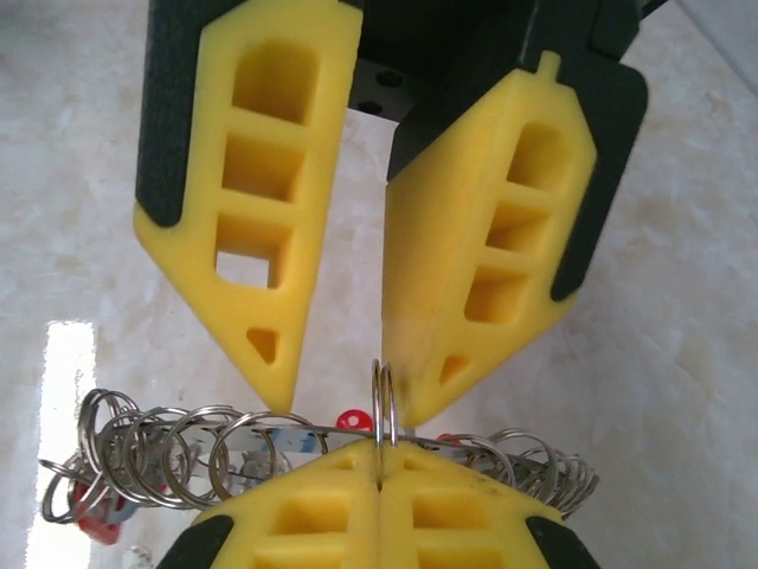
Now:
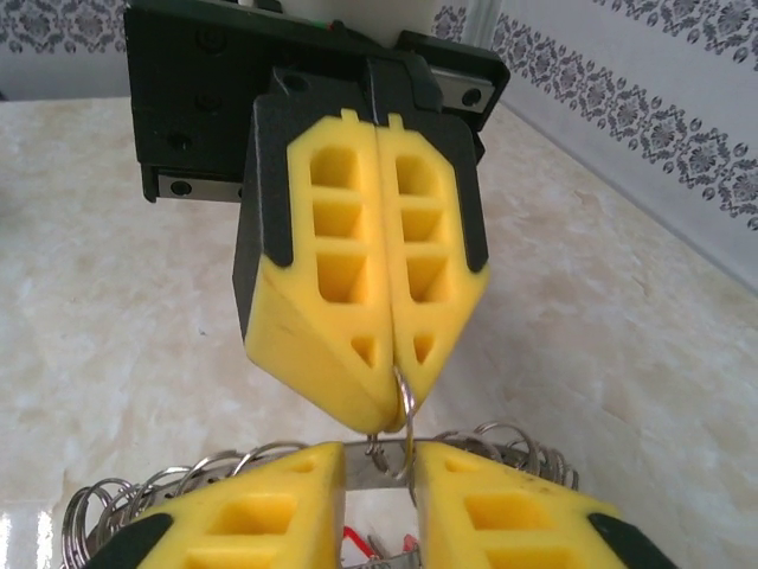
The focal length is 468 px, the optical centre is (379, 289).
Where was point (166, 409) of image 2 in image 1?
hidden
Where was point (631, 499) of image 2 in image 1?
[682, 464]
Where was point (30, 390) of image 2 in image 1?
[66, 236]
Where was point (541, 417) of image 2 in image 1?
[604, 359]
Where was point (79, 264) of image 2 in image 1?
[122, 99]
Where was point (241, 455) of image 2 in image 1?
hidden
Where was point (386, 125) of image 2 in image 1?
moved
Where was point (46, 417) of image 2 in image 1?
[82, 268]
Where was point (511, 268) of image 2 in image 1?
hidden
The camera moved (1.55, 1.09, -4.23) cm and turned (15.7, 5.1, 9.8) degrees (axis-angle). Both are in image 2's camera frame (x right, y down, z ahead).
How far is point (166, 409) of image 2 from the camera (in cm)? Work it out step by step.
Match in image 1: hidden, so can't triangulate
Depth by eye ~ 30.6 cm
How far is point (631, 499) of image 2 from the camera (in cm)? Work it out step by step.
Match in image 1: (682, 464)
Lens distortion: small
With the camera's turn undone = (682, 464) rotated by (-15.7, -5.1, -9.8) degrees = (699, 555)
Disparity in x = 699 - 631 = 68 px
Pixels from centre = 699 - 379 = 320 px
Depth = (focal length * move right - pixels from centre * move ahead) / disparity = (468 * 1.55 - 320 * (-4.23)) / 68 = (725.4 - (-1353.6)) / 68 = 2079 / 68 = 30.6 cm
